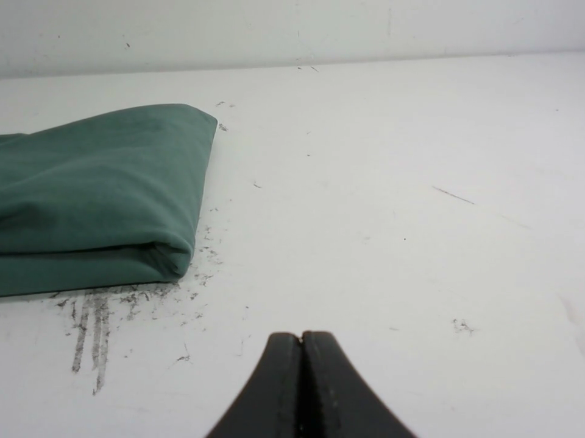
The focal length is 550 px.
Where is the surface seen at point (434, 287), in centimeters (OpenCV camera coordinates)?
(9.0, 4.3, 35.0)

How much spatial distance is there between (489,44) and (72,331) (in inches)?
25.62

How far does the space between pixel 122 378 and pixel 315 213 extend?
0.193 meters

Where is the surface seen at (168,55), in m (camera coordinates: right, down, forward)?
(-0.166, -0.221, 0.746)

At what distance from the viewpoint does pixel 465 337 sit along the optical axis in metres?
0.312

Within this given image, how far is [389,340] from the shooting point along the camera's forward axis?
0.313 meters

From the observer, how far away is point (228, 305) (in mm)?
341

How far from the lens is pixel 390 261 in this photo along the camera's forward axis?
14.65 inches

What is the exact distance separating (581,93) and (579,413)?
45.2cm

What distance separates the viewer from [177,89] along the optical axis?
26.42 inches

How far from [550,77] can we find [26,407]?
0.635m

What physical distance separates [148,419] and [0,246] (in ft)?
0.515

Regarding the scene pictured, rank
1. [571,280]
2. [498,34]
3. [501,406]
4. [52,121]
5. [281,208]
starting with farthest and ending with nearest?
[498,34] → [52,121] → [281,208] → [571,280] → [501,406]

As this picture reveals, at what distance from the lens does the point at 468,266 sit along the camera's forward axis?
0.365 meters

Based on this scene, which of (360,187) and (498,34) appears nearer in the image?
(360,187)

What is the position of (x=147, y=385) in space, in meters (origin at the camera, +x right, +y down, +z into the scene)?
(-0.077, 0.089, 0.291)

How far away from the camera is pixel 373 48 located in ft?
2.462

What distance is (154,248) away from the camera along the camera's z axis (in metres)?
0.350

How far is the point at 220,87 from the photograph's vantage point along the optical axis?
0.671m

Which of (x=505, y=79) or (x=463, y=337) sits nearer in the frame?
(x=463, y=337)

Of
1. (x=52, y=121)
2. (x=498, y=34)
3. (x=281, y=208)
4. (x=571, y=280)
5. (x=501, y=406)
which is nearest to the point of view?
(x=501, y=406)

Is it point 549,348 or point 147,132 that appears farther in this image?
point 147,132

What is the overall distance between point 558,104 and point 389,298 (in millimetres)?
372
